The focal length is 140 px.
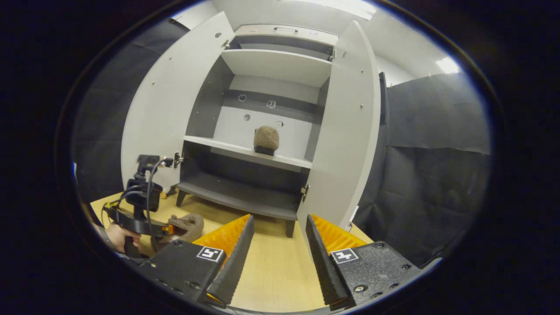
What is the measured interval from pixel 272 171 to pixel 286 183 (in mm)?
92

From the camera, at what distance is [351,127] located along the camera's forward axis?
0.230 m

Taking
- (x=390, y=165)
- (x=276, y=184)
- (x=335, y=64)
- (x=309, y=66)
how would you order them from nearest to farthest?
(x=335, y=64), (x=309, y=66), (x=276, y=184), (x=390, y=165)

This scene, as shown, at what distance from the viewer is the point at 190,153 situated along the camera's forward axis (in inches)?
18.37

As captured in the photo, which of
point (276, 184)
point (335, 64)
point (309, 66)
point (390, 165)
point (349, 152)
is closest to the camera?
point (349, 152)

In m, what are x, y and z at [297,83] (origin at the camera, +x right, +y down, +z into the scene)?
(0.089, -0.478, 0.649)

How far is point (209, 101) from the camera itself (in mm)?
517

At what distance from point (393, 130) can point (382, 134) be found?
11.6 centimetres

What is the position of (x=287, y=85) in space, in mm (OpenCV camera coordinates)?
(37, -456, 652)

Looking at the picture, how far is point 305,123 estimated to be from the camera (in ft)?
2.230

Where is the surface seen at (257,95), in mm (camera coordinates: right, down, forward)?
(-124, -396, 662)

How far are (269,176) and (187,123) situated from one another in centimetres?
44.2

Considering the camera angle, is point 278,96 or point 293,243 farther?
point 278,96

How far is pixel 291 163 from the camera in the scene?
40.8cm

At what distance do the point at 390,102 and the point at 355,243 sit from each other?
1.420m

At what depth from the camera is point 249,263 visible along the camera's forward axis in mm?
272

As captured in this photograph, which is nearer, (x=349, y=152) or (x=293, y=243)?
(x=349, y=152)

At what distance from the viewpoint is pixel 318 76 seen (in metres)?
0.523

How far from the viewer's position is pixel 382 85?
90.9cm

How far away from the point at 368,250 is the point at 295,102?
73.1 centimetres

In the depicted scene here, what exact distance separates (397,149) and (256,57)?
3.884 feet

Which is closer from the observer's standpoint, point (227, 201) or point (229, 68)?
point (227, 201)

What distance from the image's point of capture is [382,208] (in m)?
0.910
